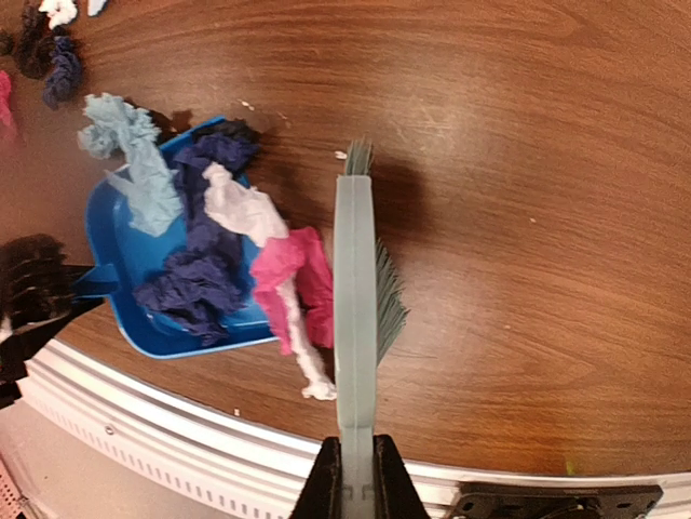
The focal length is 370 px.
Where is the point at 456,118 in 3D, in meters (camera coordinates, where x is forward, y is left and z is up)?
(0.165, -0.051, 0.067)

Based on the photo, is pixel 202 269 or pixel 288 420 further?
pixel 288 420

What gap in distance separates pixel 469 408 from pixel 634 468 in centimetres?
17.5

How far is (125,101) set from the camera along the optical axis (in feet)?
0.62

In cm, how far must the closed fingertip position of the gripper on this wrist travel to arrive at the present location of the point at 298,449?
16.6

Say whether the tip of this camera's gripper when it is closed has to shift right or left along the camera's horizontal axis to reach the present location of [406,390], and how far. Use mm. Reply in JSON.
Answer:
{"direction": "right", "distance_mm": 31}

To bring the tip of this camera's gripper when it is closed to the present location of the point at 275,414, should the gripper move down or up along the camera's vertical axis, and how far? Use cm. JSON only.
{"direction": "down", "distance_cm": 5.1}

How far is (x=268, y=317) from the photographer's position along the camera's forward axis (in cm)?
18.6

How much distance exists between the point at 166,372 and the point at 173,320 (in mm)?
58

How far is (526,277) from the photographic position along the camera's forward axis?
0.584ft

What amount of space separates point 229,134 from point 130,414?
0.25 m

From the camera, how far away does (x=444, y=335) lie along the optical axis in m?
0.19

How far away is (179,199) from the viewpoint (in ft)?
0.59

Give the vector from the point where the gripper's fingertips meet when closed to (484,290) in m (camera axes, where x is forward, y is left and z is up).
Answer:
(0.092, -0.068, 0.037)

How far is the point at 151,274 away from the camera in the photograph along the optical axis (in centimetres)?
21.1

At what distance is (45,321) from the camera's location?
105 millimetres

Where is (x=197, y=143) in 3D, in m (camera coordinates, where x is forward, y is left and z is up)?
(0.173, 0.080, 0.059)

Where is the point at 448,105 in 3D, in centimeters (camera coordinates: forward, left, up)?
(16.4, -4.7, 7.3)

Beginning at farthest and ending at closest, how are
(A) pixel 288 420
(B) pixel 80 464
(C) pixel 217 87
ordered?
1. (B) pixel 80 464
2. (A) pixel 288 420
3. (C) pixel 217 87

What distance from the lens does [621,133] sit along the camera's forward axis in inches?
5.89

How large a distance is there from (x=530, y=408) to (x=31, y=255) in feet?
0.88

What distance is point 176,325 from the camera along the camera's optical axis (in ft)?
0.71

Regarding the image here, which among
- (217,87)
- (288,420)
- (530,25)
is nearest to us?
(530,25)

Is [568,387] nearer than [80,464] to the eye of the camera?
Yes

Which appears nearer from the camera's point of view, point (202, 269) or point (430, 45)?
point (430, 45)

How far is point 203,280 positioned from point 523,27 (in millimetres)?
216

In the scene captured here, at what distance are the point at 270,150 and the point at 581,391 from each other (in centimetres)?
23.4
